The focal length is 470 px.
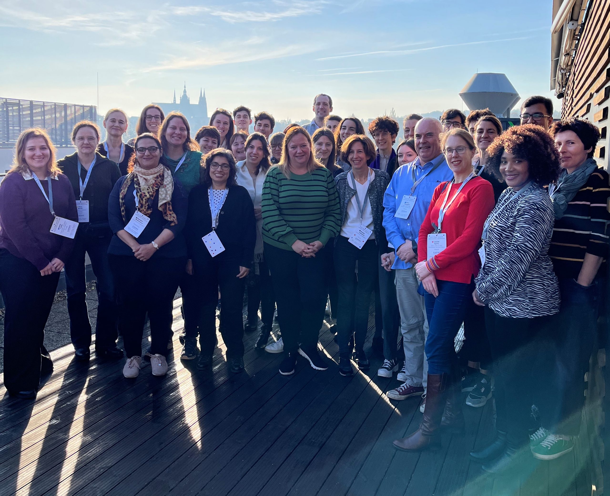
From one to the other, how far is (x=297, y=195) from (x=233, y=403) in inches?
58.0

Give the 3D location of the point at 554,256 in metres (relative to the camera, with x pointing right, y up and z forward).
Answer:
(1.21, -0.04, 2.27)

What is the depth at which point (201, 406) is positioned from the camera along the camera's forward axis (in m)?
3.05

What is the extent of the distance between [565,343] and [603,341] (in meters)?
0.33

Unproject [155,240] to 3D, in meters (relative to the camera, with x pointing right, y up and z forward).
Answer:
(-1.04, 0.05, 3.26)

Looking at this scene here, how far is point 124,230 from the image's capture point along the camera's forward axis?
10.7 ft

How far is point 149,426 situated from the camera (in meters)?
2.80

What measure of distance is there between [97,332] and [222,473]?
1.89m

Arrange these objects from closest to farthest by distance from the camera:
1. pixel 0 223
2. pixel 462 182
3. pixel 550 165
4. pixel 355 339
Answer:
pixel 550 165
pixel 462 182
pixel 0 223
pixel 355 339

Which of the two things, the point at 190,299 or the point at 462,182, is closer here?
the point at 462,182

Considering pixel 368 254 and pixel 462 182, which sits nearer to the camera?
pixel 462 182

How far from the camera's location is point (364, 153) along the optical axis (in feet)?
11.0

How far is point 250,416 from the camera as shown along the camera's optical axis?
115 inches

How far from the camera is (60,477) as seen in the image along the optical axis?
234 centimetres

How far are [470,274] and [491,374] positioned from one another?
3.64 ft

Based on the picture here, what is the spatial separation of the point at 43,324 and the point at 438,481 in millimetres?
2699

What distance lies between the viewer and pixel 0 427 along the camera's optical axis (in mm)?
2744

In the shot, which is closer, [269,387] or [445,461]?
[445,461]

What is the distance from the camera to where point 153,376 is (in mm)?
3461

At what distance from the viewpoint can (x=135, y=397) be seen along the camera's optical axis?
3.14 m

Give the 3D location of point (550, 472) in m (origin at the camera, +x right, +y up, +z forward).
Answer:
(1.22, -1.12, 2.33)

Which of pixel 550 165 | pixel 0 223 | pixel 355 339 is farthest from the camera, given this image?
pixel 355 339

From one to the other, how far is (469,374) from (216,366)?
6.16 ft
